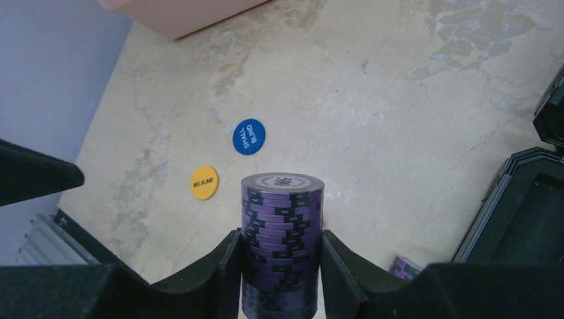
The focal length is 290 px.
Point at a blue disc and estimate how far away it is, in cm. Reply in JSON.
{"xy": [249, 134], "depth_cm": 38.1}
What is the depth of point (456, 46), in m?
0.296
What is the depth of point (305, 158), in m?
0.345
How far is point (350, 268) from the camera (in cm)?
8.6
